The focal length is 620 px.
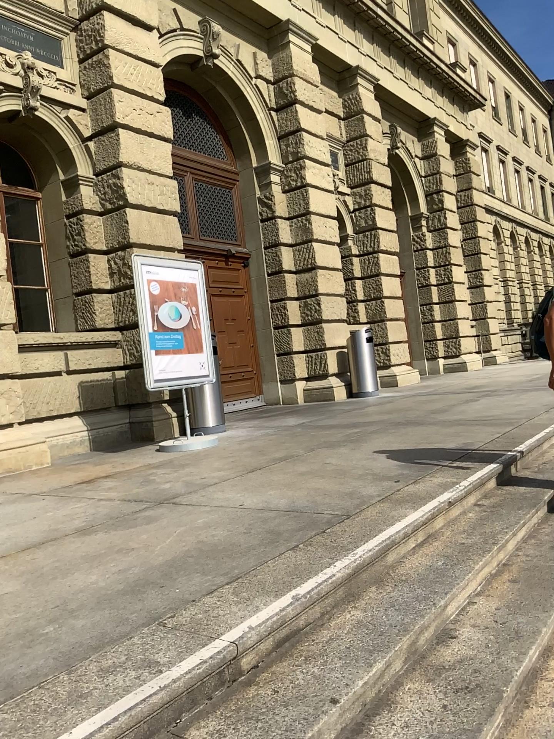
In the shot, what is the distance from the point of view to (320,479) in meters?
3.94

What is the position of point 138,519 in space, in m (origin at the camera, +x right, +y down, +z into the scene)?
(-0.77, 0.88, 3.45)

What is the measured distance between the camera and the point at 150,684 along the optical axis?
163 centimetres

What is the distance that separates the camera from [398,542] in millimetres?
2953

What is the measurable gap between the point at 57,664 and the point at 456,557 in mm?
1752

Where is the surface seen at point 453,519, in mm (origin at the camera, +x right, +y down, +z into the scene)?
(956, 852, 3324)

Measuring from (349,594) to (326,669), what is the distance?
0.59 meters

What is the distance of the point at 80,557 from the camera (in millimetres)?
2906

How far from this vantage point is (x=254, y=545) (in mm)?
2768

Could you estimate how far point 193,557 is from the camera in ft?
8.81

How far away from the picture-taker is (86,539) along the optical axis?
3197 millimetres

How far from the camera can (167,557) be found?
2.73 meters

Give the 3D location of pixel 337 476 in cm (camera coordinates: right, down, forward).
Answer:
(40, 74, 399)

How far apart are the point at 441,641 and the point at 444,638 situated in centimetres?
3

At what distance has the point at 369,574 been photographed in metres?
2.66
